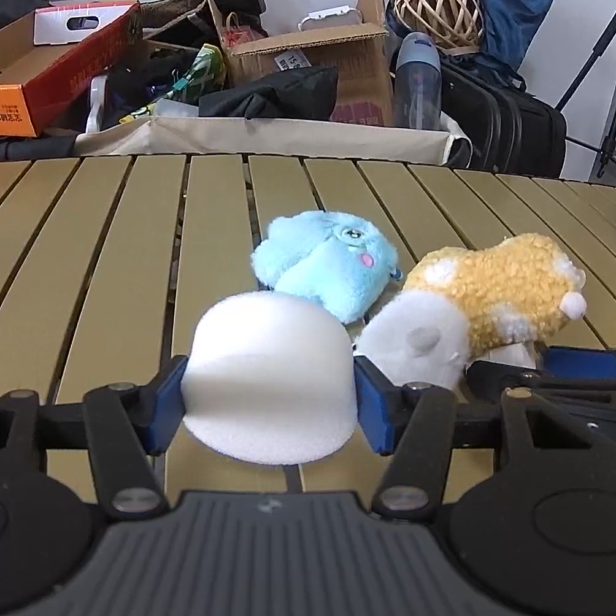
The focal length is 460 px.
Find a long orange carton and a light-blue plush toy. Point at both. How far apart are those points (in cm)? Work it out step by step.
Long orange carton: pixel (29, 83), depth ~ 45.0 cm
Light-blue plush toy: pixel (324, 266), depth ~ 26.9 cm
Offset across the image ~ 37.2 cm
Depth offset = 45.0 - 26.9 = 18.1 cm
Total distance = sqrt(offset across the image**2 + depth offset**2) = sqrt(37.2**2 + 18.1**2) = 41.4 cm
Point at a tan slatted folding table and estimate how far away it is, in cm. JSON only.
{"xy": [103, 273], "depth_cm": 30.6}
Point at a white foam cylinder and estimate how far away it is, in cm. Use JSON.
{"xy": [268, 384], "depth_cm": 12.5}
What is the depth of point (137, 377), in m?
0.232
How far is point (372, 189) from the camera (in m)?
0.446
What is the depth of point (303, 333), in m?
0.132
